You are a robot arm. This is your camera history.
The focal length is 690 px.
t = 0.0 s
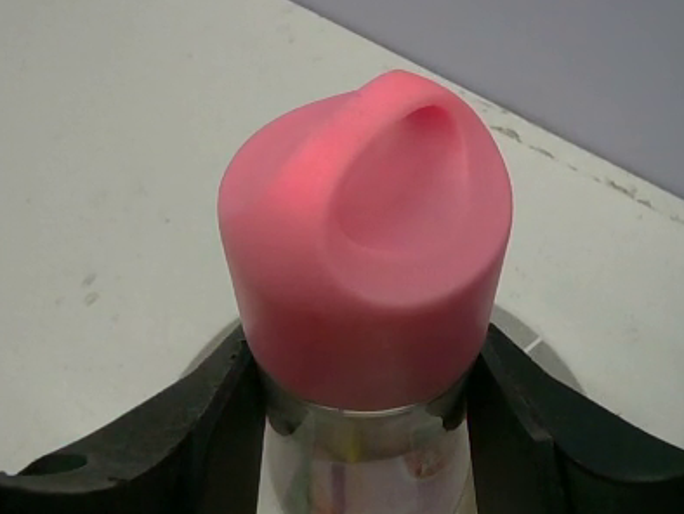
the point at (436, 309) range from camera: 3.8 inches
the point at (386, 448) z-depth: 4.9 inches
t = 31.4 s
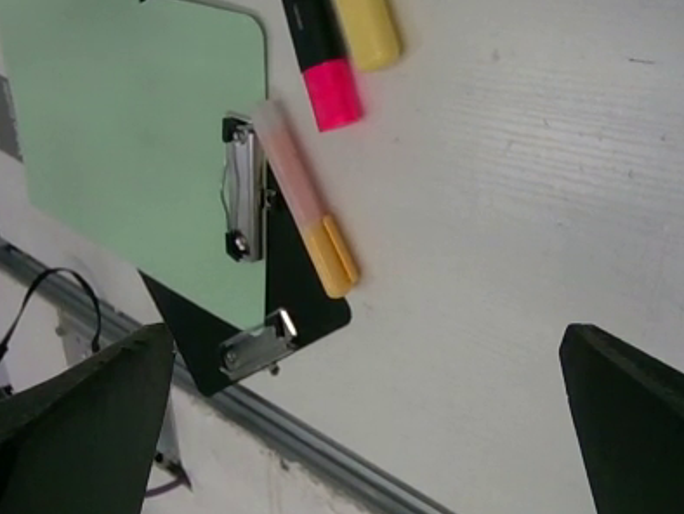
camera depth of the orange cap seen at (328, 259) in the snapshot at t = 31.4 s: 15.0 inches
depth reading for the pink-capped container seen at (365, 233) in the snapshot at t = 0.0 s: 3.8 inches
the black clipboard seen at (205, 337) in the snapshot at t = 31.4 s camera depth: 21.0 inches
